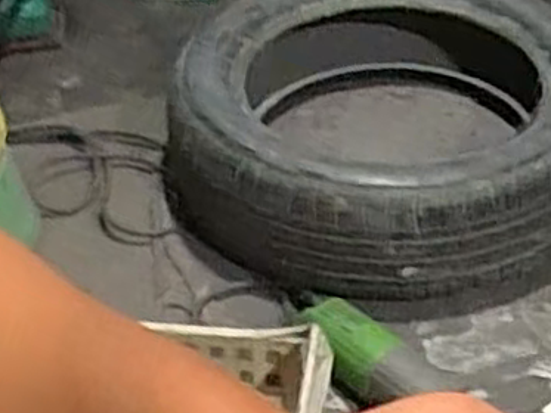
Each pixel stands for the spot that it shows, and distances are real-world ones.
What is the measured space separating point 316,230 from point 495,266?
0.606ft

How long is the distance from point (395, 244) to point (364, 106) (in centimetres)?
42.3

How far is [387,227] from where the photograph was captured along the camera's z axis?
37.25 inches

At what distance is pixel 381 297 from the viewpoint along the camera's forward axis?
0.986 metres

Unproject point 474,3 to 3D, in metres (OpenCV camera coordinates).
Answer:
(0.251, -0.256, 1.229)

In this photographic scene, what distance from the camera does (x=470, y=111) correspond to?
50.05 inches

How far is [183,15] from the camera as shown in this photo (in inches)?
61.34

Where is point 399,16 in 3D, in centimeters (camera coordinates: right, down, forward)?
(16.5, -25.3, 131.1)

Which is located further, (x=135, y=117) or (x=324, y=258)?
(x=135, y=117)

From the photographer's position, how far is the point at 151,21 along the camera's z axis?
158.4cm

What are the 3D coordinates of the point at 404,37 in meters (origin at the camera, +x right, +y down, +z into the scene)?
(0.177, -0.234, 1.362)

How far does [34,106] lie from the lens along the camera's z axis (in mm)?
1378

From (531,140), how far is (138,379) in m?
0.715

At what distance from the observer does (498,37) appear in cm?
121.1

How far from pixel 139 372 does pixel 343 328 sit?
1.936 feet

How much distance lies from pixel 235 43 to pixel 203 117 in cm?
14.3

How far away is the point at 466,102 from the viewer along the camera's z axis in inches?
50.68

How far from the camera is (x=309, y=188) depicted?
96.0 centimetres

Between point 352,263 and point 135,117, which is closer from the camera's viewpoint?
point 352,263

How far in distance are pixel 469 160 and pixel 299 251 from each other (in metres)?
0.192
